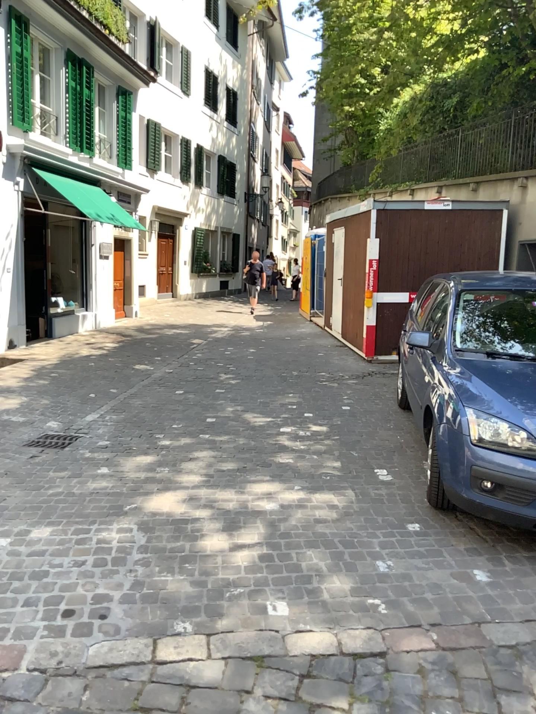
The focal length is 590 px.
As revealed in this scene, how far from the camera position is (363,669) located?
2.28 metres

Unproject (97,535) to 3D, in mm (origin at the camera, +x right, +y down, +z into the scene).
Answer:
(-950, 1002, 3291)

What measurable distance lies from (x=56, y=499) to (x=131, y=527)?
0.69 m

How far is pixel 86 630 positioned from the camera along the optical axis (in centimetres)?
246

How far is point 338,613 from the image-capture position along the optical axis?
8.64ft

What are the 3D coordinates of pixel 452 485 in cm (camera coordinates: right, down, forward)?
(101, 72, 329)

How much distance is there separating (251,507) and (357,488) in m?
0.80

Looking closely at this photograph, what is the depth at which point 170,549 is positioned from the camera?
3.14 m

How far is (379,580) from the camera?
2906 mm

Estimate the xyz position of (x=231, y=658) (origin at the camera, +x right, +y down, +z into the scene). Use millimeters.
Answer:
(-146, 1185, 2316)

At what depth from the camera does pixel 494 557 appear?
3.14 m

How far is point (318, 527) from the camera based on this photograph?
343cm

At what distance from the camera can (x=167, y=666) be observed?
7.41ft

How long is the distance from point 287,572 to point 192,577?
1.53ft

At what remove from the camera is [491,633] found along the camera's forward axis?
2527 millimetres
